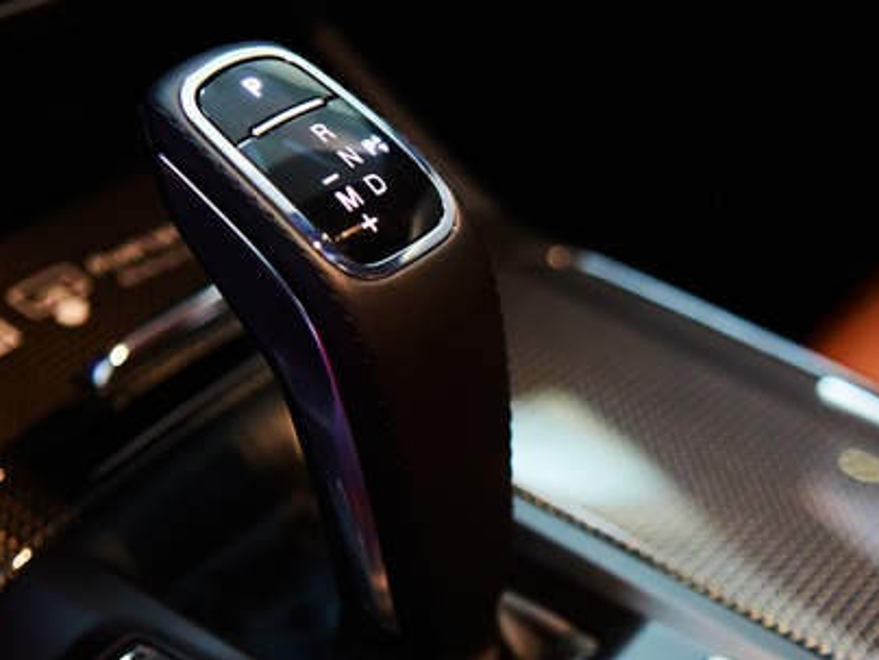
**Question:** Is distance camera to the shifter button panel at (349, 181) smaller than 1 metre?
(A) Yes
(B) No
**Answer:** A

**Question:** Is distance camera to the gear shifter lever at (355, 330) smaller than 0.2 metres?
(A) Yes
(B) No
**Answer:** B

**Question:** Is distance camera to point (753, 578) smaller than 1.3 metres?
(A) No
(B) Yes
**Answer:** B

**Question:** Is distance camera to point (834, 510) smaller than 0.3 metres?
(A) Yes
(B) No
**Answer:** B

